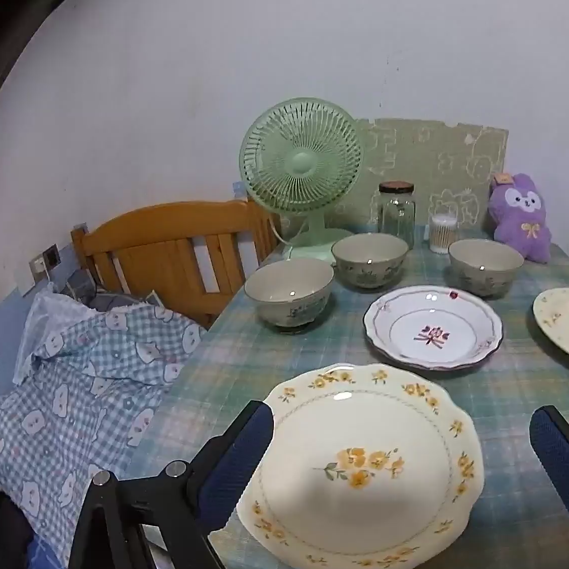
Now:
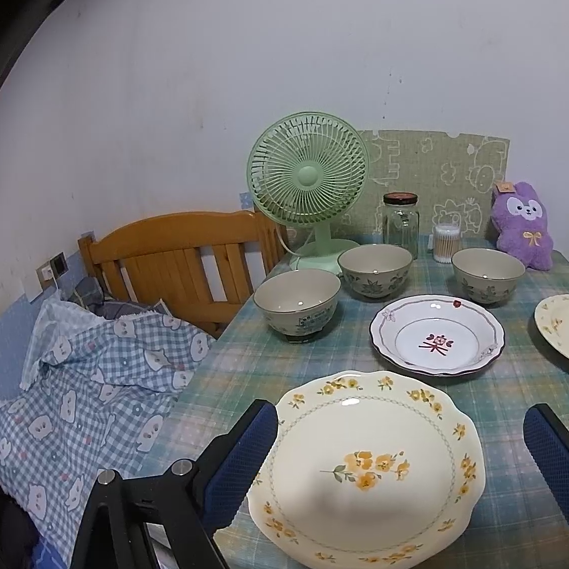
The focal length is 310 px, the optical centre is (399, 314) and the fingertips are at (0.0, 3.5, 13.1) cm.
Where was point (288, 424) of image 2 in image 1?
[278, 419]
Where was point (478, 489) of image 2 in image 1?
[477, 488]
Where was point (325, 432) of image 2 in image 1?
[316, 427]
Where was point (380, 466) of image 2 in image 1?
[373, 464]
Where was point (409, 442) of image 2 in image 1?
[404, 438]
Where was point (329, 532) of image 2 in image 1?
[320, 532]
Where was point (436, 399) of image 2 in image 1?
[432, 394]
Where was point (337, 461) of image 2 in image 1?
[329, 458]
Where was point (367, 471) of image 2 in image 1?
[360, 469]
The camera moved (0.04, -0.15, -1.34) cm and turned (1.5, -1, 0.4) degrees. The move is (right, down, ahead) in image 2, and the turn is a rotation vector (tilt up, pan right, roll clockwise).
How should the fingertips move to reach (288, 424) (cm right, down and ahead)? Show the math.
Match in image 1: (278, 419)
Lens distortion: too large to triangulate
Estimated depth: about 28.5 cm
Right of the camera: about -11.3 cm
Down from the camera: about 11.1 cm
From the fingertips = (right, down, depth) - fingertips = (-11.3, 11.1, 28.5) - (0.0, 3.5, 13.1) = (-11.3, 7.6, 15.4) cm
Would the fingertips close on that exact spot? no
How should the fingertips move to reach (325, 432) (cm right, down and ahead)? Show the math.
Match in image 1: (316, 427)
Lens distortion: small
Without the rotation = (316, 427) rotated by (-1.5, 1, -0.4) degrees = (322, 436)
Parallax in y = 436 - 432 = 4 px, too small to triangulate
Estimated depth: about 29.1 cm
Right of the camera: about -7.5 cm
Down from the camera: about 11.9 cm
From the fingertips = (right, down, depth) - fingertips = (-7.5, 11.9, 29.1) - (0.0, 3.5, 13.1) = (-7.5, 8.4, 16.0) cm
Would the fingertips close on that exact spot? no
